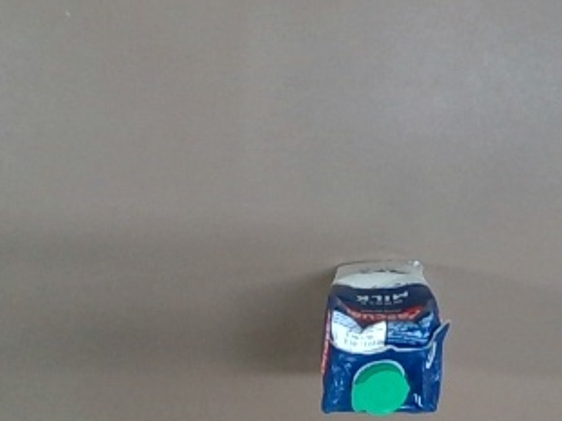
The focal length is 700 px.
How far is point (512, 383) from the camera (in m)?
0.614
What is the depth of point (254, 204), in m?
0.604
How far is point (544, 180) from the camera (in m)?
0.599
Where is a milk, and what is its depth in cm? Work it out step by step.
Location: (383, 358)
Opposite edges: (323, 339), (445, 339)
Span in pixels = 445 - 323 = 122 px
Actual span ≈ 7.6 cm
Depth = focal length · actual span / span in pixels = 700 · 7.6 / 122 = 43.6 cm
